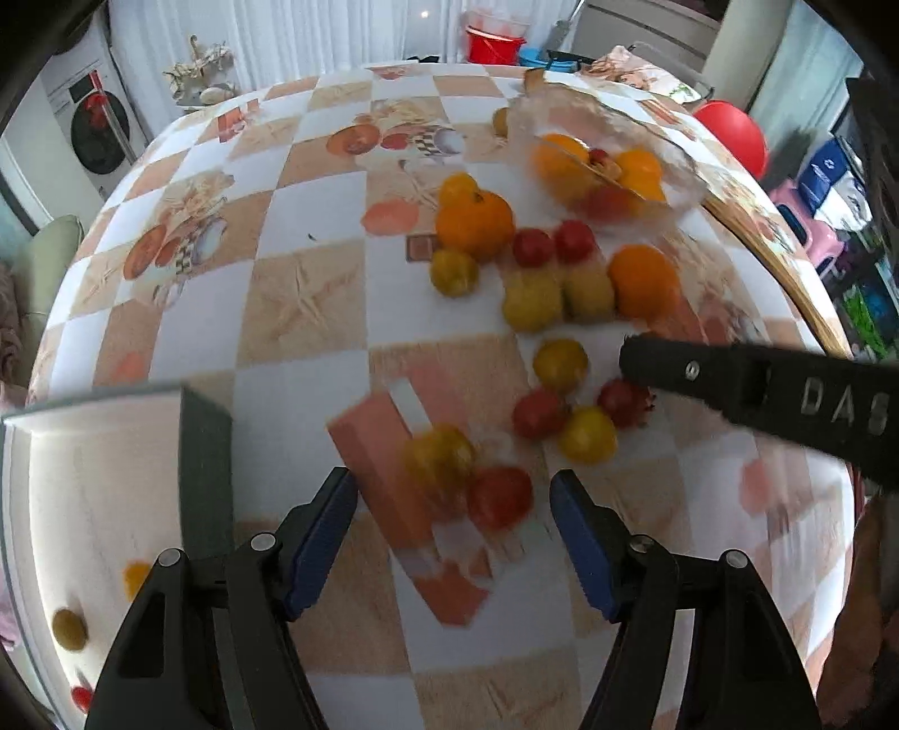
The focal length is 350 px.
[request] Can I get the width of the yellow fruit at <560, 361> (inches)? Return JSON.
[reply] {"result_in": 0.8}
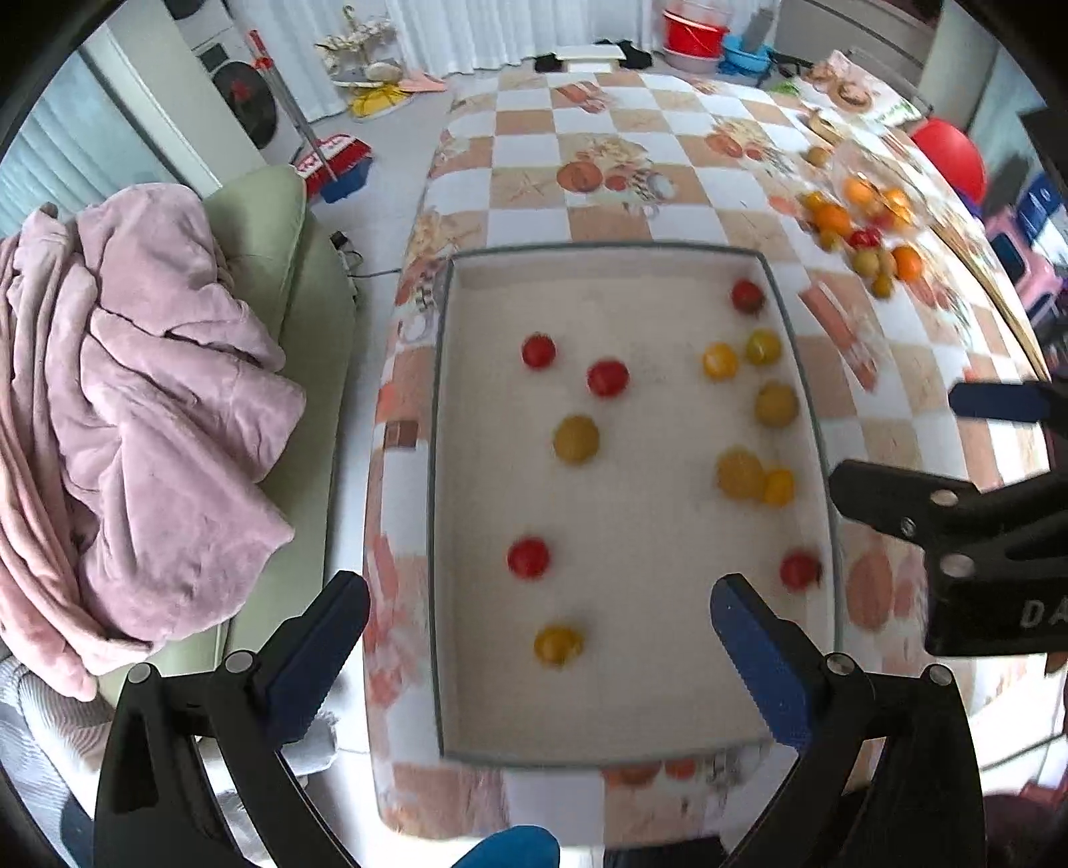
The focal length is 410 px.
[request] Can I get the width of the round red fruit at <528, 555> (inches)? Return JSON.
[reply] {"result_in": 0.8}
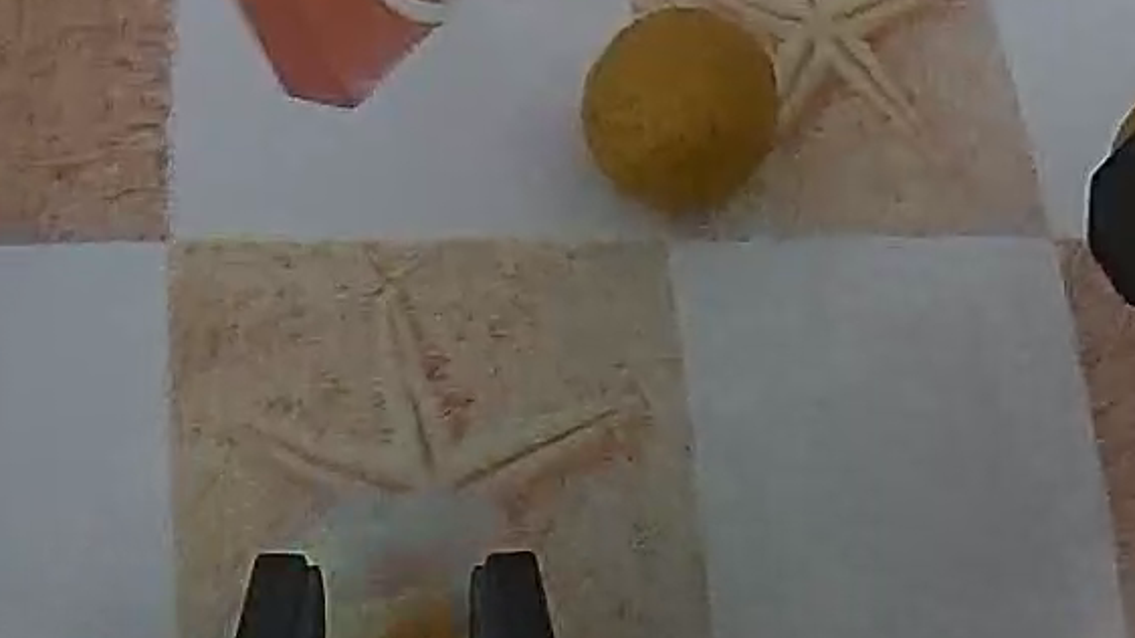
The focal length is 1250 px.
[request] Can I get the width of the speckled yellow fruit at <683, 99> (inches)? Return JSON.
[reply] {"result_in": 0.9}
